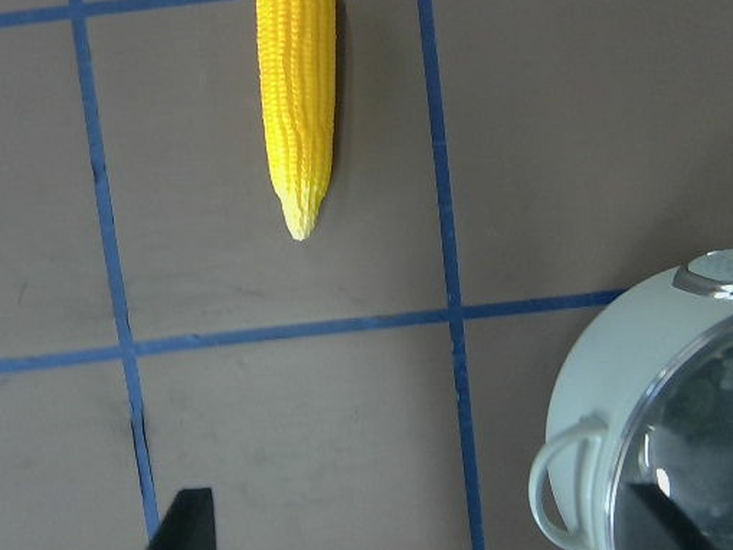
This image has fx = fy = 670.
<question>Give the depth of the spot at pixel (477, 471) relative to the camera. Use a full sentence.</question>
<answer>In camera coordinates, the spot at pixel (477, 471) has a depth of 50.3 cm.</answer>
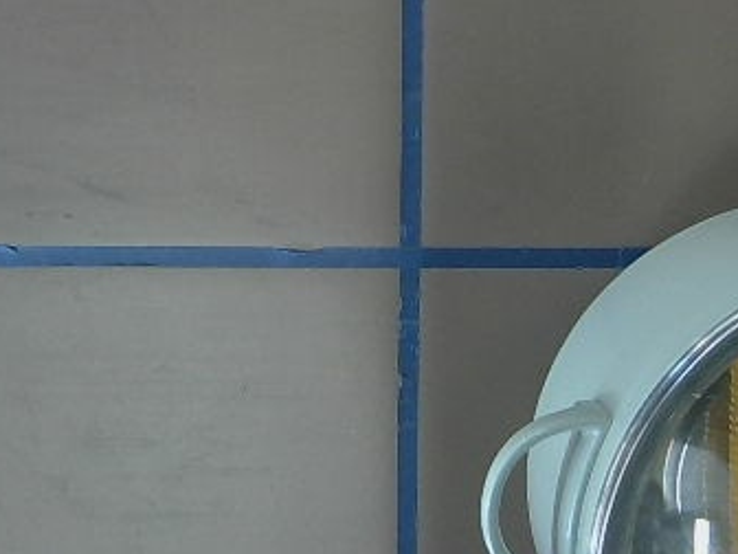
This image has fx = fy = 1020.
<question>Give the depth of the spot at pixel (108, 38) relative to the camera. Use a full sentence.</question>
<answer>In camera coordinates, the spot at pixel (108, 38) has a depth of 46.4 cm.</answer>
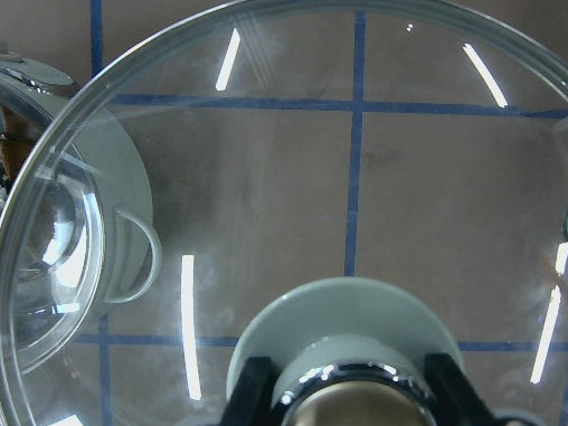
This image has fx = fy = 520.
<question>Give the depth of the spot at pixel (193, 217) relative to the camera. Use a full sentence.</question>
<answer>In camera coordinates, the spot at pixel (193, 217) has a depth of 50.0 cm.</answer>
